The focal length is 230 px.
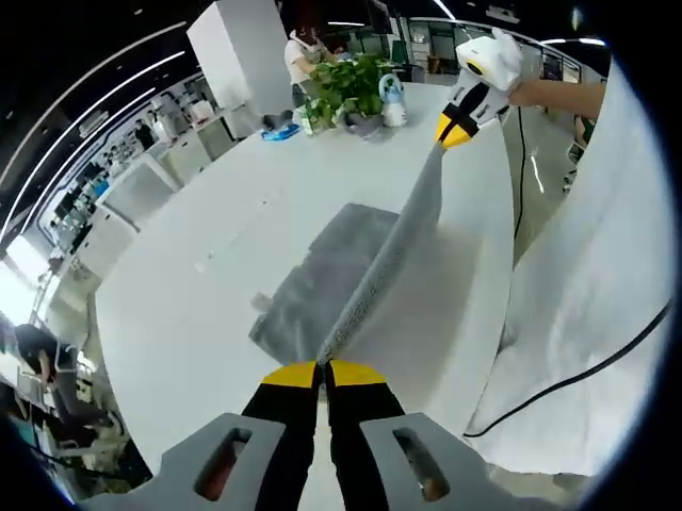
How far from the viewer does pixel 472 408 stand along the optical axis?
207 millimetres

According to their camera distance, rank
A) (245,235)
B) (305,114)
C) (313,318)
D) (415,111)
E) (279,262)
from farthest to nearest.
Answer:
(415,111)
(305,114)
(245,235)
(279,262)
(313,318)

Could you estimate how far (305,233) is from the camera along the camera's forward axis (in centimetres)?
46.6

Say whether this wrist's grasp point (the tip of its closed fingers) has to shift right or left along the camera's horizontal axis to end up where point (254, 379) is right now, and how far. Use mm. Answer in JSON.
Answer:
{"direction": "left", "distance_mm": 119}

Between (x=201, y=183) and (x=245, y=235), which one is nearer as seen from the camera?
(x=245, y=235)

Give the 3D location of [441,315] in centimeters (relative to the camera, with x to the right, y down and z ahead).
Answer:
(16.3, 8.5, 30.1)

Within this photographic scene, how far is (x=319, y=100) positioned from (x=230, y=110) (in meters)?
2.616

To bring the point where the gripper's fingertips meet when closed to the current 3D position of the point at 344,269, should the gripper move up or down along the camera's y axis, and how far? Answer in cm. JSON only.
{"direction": "up", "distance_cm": 3.1}

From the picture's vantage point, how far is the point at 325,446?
22.2 centimetres

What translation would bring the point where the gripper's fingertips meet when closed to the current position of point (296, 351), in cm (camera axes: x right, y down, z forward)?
(-5.1, 8.9, 19.2)

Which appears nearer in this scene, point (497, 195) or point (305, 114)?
point (497, 195)

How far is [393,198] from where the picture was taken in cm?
47.5

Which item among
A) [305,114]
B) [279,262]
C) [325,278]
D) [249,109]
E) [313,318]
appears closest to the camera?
[313,318]

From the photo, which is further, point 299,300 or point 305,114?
point 305,114

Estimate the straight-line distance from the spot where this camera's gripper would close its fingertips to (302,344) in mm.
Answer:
218

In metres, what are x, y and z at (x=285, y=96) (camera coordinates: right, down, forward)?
(-0.749, -2.568, 2.847)

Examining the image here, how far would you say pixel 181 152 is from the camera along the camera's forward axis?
6.473ft

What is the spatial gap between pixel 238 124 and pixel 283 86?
1.003 meters

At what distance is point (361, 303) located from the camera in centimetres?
13.0

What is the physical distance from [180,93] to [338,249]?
22.485 feet

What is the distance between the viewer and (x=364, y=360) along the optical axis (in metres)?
0.289

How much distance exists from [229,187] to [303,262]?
1.549ft

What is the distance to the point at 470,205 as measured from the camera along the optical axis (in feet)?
1.368

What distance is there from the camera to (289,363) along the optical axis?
1.007ft

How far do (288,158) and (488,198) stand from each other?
628 mm

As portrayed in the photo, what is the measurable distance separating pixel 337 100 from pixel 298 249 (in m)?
0.580

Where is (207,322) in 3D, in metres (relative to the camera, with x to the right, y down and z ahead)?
(-0.244, 0.124, 0.381)
